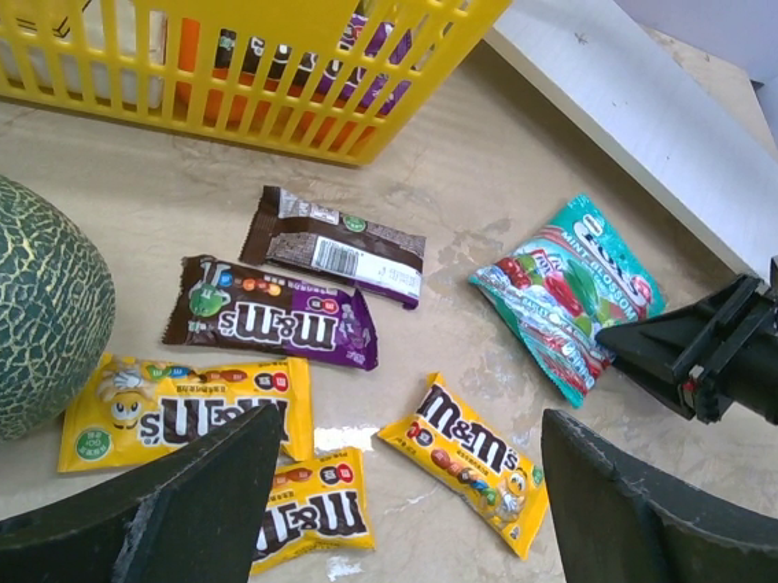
how much do we shift the wrist sideways to center the fingers on the purple packet at 239,307
1) left by 11 cm
2) right by 11 cm
1
How far forward along the gripper's axis does the teal candy bag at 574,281 sit relative to the gripper's fingertips?
1) 17 cm
2) 25 cm
3) 11 cm
4) 37 cm
2
Distance from the end of the fingers to the yellow packet at 446,438, please.
1) 21 cm
2) 30 cm
1
How far forward along the gripper's axis does the purple packet at 239,307 sit relative to the gripper's fingertips?
1) 15 cm
2) 27 cm
1
left shift needed to align gripper with the teal candy bag?
1) No
2) Yes
1
